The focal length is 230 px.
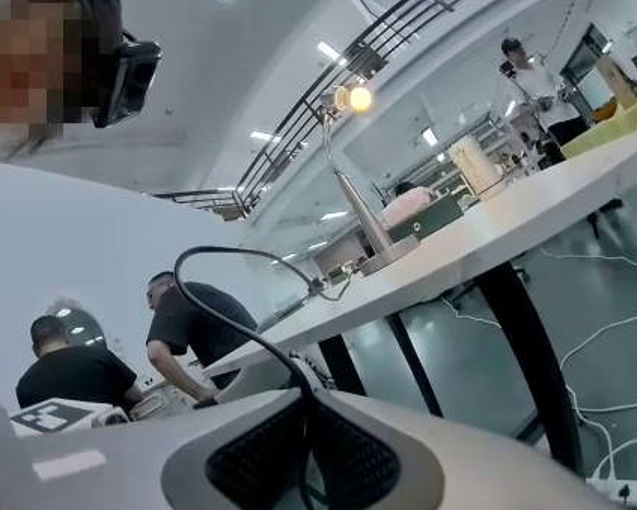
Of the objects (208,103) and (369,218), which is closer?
(369,218)

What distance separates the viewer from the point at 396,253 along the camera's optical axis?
1.428ft

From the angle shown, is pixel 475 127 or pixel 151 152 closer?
pixel 475 127

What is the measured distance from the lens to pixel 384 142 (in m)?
3.657

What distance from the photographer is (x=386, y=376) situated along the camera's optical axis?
4.690 feet

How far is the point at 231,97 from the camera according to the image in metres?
4.125

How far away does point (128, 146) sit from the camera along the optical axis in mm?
4061

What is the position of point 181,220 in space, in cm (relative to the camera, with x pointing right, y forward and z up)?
(-140.4, 214.3, 37.8)

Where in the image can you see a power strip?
(621,491)

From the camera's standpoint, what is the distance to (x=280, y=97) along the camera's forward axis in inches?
198.83

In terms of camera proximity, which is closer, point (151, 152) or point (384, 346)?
point (384, 346)

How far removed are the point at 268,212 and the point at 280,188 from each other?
599 millimetres

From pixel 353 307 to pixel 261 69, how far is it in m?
5.107

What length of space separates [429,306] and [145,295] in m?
2.622

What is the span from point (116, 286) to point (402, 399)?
2155 mm

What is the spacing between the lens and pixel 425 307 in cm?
218.0

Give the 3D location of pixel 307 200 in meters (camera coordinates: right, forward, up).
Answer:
(-0.210, 4.521, 1.087)

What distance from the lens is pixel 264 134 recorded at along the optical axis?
19.585 feet

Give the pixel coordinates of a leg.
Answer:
[530, 349]
